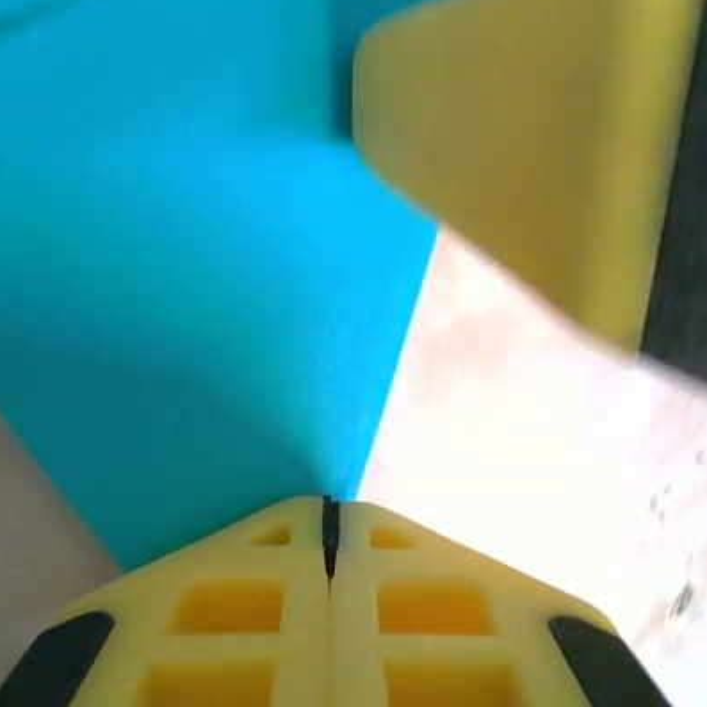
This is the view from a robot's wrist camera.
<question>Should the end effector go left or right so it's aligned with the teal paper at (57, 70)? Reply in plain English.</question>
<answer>Relative to the gripper, the teal paper is on the left.</answer>
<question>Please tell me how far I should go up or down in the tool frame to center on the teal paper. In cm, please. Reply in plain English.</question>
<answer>The gripper-frame vertical offset from the gripper line to the teal paper comes out to 6.2 cm up.</answer>
